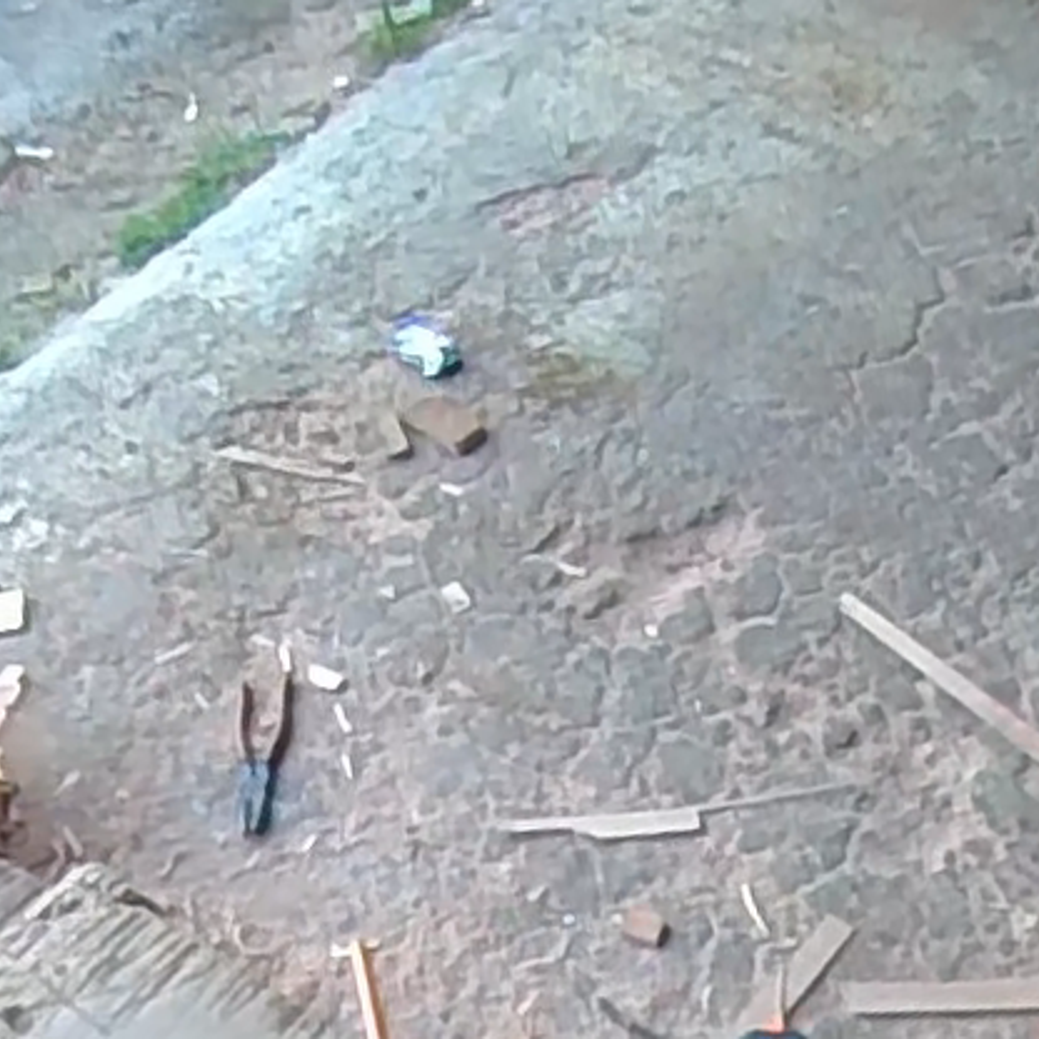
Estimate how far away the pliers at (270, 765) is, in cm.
154.3
